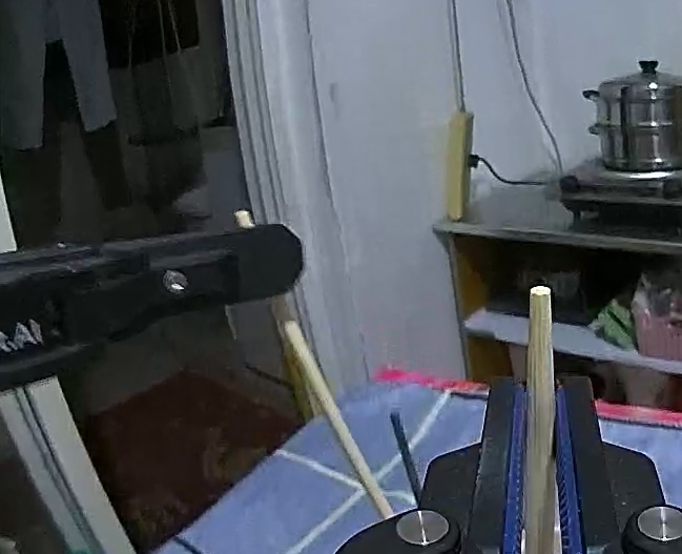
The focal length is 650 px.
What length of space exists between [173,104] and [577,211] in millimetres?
2466

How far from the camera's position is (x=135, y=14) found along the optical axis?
112.63 inches

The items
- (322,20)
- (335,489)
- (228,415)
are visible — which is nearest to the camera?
(335,489)

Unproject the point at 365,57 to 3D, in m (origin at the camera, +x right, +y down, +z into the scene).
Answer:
(0.034, -0.431, 1.235)

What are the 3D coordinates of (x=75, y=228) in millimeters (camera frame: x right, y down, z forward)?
(-1343, -211, 3022)

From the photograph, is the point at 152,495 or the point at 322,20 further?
the point at 152,495

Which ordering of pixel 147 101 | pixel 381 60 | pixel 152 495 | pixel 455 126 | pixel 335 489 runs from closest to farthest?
pixel 335 489 → pixel 381 60 → pixel 455 126 → pixel 152 495 → pixel 147 101

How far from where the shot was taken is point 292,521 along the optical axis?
1.824 feet

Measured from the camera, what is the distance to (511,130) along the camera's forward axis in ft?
5.079

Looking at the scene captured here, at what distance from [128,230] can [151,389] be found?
1.196 m

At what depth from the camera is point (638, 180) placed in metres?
1.142

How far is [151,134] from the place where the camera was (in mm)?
3246

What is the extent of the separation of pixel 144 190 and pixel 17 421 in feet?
7.973

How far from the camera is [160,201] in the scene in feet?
11.219

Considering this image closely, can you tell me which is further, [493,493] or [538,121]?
[538,121]

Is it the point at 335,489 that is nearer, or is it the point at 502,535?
the point at 502,535

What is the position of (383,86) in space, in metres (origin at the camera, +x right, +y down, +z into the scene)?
(0.075, -0.383, 1.275)

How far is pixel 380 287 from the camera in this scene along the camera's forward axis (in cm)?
136.7

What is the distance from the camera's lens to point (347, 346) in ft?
4.510

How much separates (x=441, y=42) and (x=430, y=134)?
0.208m

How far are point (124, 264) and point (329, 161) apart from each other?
1.132 m

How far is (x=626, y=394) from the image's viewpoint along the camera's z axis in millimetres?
1504

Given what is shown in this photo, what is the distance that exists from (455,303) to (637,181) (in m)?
0.543
